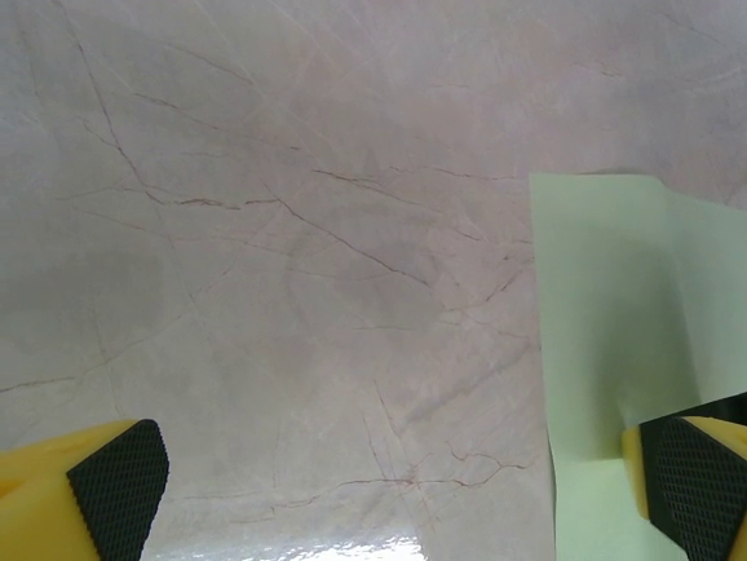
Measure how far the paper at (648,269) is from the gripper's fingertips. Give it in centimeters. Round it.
19 cm

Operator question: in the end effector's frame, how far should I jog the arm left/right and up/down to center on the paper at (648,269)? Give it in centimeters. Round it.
right 12 cm; down 4 cm

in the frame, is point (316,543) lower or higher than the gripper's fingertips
lower

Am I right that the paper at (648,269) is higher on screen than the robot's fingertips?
yes

